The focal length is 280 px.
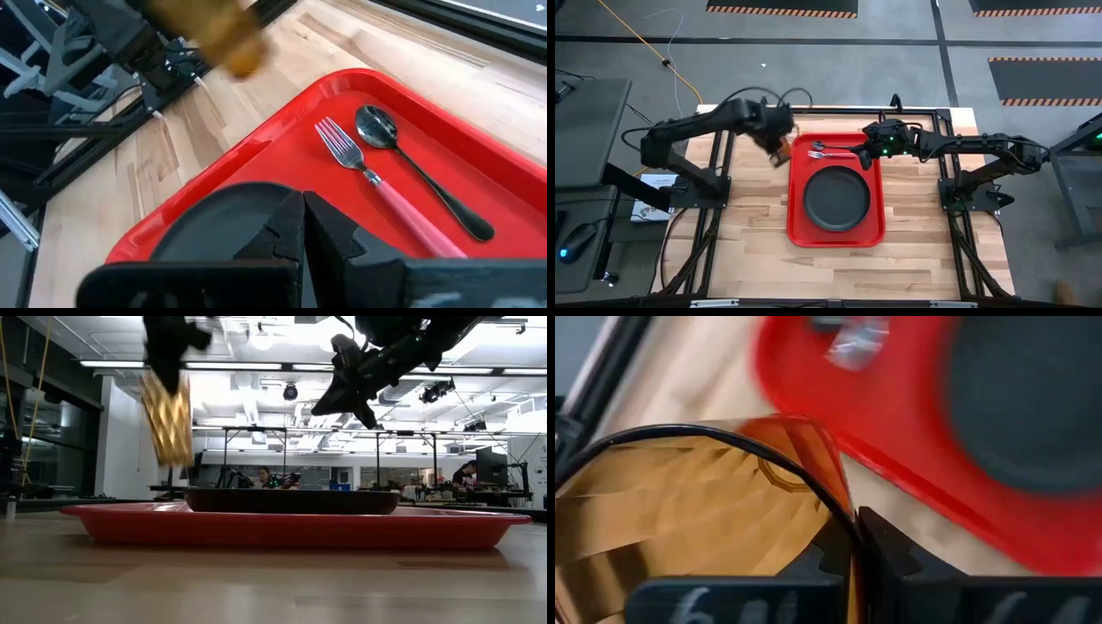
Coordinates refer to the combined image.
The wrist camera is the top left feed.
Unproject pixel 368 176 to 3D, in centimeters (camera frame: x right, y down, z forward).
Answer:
(9.4, 2.2, 28.8)

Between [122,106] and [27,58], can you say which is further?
[27,58]

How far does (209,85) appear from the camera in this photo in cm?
53.7

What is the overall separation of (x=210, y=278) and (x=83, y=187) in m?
0.637

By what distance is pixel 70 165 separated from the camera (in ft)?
1.909

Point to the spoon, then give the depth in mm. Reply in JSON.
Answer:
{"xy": [420, 175], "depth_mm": 270}

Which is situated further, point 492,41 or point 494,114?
point 492,41

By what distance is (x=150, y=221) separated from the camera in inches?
14.82

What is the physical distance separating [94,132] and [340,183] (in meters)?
0.494

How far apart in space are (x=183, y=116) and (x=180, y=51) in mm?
153

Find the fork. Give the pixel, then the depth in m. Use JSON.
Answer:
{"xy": [378, 183], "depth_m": 0.278}

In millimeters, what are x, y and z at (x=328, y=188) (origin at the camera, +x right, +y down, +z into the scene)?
(55, 37, 308)

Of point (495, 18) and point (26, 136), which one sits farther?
point (26, 136)

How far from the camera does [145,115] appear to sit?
55.9 cm

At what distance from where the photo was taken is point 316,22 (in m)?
0.487

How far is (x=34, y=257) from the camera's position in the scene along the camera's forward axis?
492 millimetres

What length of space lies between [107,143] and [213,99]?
0.250 meters

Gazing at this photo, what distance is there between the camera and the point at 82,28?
32.56 inches

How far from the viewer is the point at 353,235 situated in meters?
0.069
